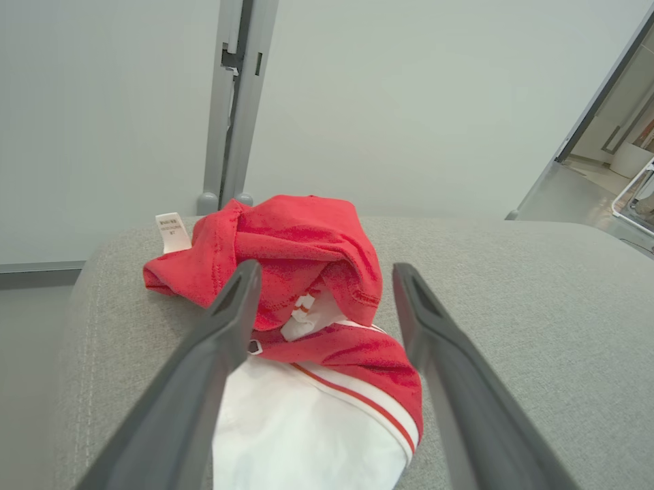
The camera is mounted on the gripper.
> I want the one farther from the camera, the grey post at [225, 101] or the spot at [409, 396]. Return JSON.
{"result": "grey post at [225, 101]"}
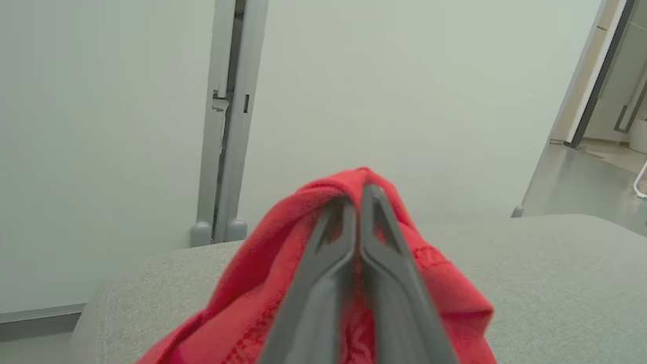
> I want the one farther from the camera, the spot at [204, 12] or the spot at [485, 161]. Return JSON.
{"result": "spot at [485, 161]"}
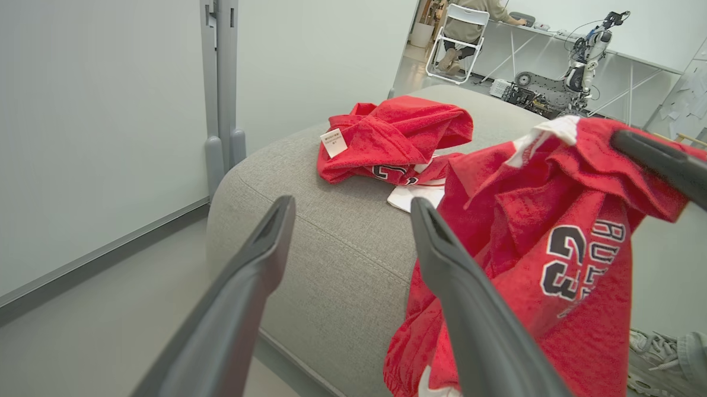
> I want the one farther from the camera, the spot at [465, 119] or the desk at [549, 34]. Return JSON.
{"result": "desk at [549, 34]"}
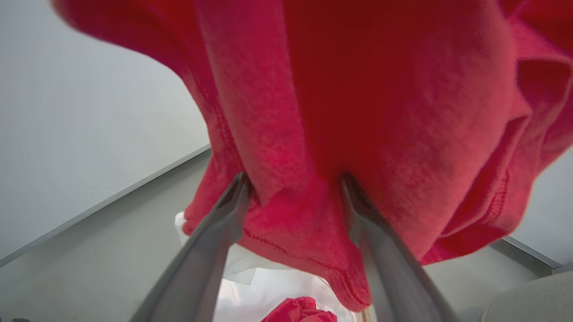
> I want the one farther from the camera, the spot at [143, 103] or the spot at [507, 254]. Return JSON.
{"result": "spot at [507, 254]"}
